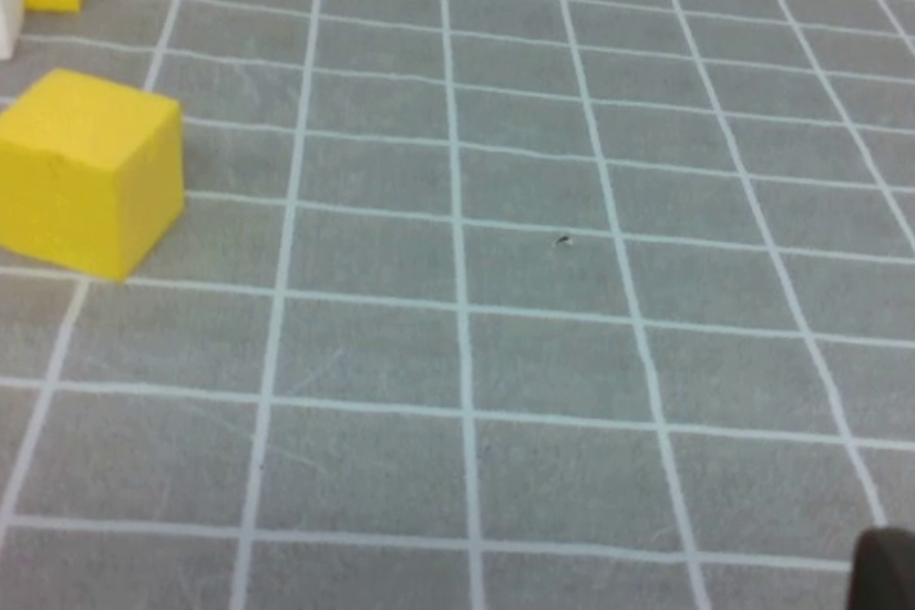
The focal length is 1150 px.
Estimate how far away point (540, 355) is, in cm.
29.8
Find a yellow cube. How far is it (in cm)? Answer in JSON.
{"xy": [82, 160], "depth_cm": 27.4}
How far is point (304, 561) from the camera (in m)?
0.239
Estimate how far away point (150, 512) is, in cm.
24.3
